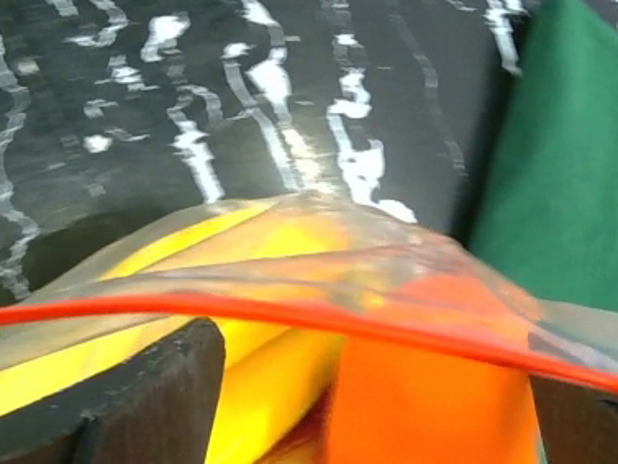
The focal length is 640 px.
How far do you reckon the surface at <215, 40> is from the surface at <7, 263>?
They're about 0.123 m apart.
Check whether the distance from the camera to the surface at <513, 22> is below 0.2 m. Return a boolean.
False
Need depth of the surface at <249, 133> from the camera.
Its depth is about 0.290 m.
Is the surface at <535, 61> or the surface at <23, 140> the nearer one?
It's the surface at <23, 140>.
